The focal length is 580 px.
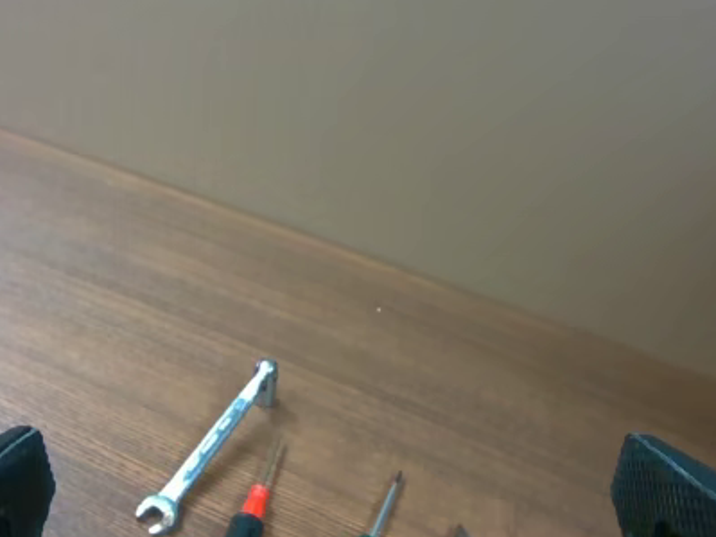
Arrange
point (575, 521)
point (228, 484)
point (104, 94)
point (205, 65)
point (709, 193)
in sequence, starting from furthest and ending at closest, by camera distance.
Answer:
point (104, 94) → point (205, 65) → point (709, 193) → point (575, 521) → point (228, 484)

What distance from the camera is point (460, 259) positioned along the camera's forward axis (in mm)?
636

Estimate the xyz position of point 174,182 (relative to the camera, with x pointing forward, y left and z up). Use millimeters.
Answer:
(677, 217, 102)

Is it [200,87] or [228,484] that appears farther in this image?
[200,87]

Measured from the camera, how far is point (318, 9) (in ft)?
1.85

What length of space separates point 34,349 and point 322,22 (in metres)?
0.40

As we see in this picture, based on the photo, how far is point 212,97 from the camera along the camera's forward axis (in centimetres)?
62.5

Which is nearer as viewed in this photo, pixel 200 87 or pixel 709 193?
pixel 709 193

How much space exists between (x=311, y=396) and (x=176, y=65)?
0.41 m

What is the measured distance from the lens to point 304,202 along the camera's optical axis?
0.65 m

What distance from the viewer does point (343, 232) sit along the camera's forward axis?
2.144 feet

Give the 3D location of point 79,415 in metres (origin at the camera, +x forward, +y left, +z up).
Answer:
(0.340, 0.165, -0.087)

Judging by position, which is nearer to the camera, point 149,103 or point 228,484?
point 228,484

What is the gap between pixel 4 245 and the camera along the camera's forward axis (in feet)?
1.55

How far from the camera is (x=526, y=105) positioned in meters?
0.56

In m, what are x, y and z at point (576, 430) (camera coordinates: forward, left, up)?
(0.470, -0.172, -0.127)

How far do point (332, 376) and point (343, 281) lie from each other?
0.523 ft

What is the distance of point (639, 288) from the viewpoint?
1.985 ft

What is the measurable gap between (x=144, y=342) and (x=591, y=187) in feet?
1.43

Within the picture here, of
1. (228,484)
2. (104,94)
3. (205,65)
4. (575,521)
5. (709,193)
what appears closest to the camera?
(228,484)

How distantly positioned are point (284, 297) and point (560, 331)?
0.29 metres

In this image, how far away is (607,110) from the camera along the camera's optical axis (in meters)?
0.55

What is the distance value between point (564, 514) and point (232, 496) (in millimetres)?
212
